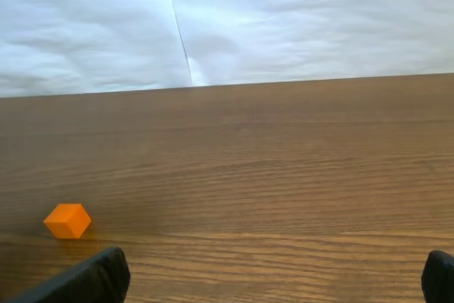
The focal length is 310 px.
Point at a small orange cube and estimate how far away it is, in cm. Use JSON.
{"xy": [67, 221], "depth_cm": 30.7}
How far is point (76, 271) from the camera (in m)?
0.08
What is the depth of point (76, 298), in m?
0.07
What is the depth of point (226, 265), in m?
0.28
